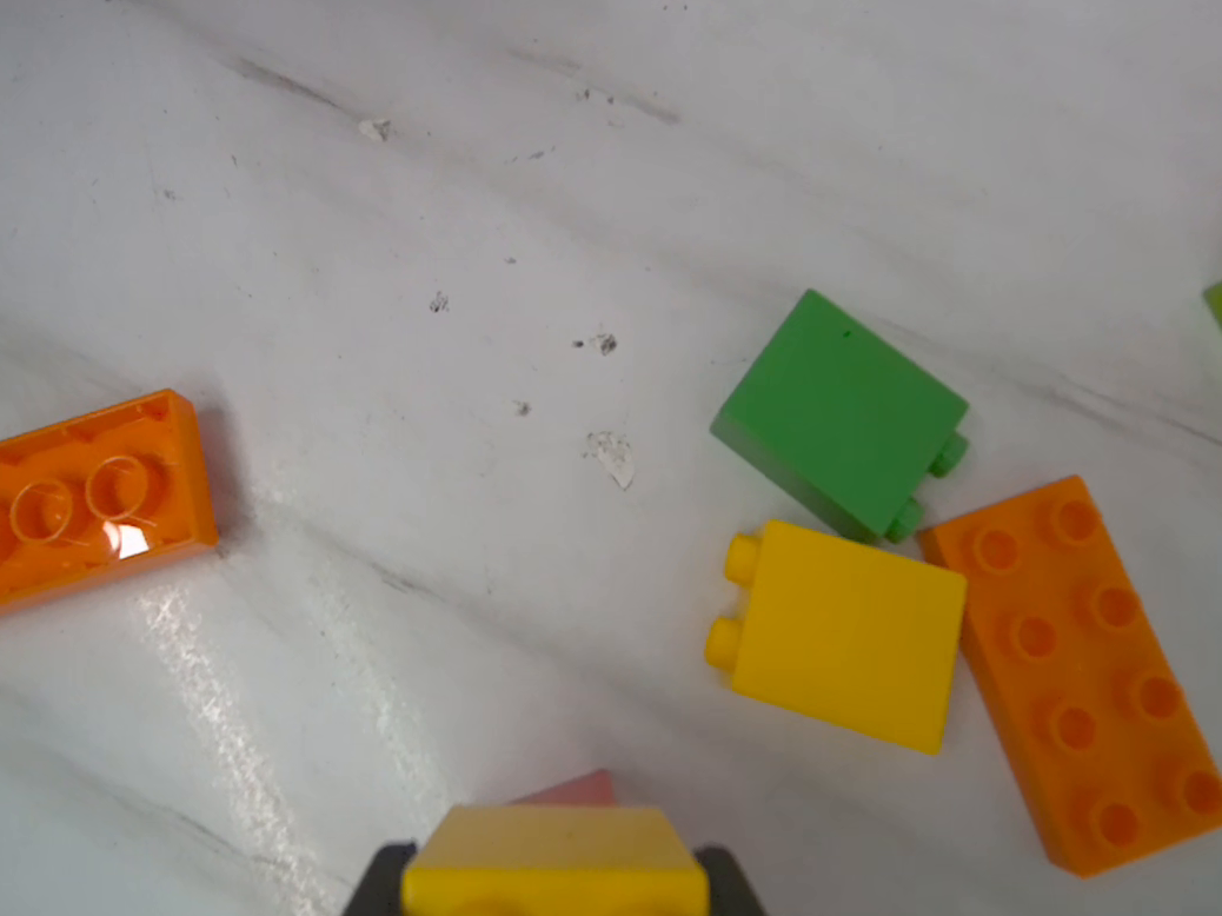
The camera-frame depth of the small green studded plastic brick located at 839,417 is 15.5 centimeters.
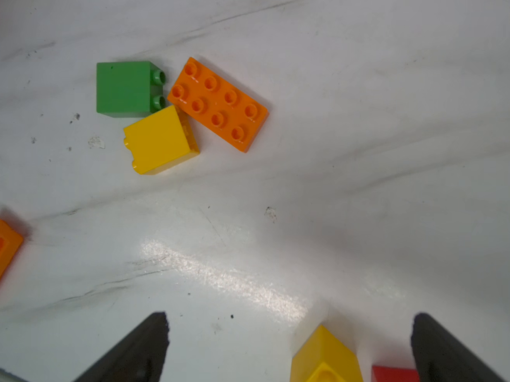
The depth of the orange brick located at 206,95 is 17.7 centimeters.
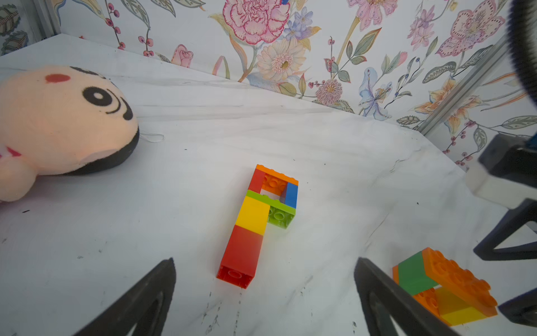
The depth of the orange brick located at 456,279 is 19.0 centimeters.
